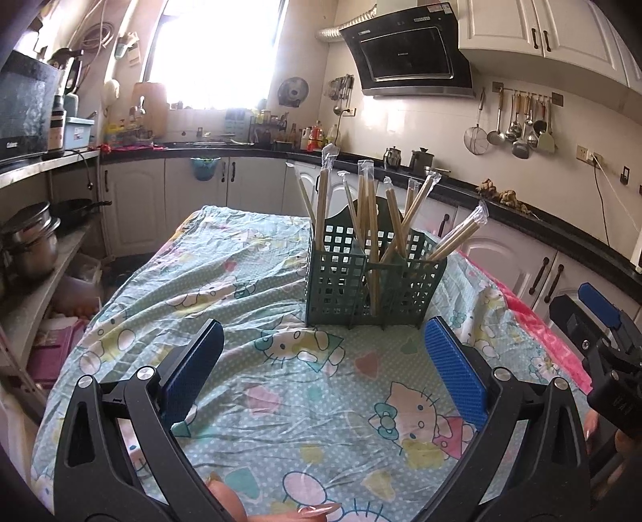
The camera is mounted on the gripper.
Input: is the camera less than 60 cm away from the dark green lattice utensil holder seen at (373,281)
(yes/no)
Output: yes
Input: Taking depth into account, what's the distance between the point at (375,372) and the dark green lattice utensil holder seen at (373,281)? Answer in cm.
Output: 11.0
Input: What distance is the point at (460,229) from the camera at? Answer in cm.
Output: 26.7
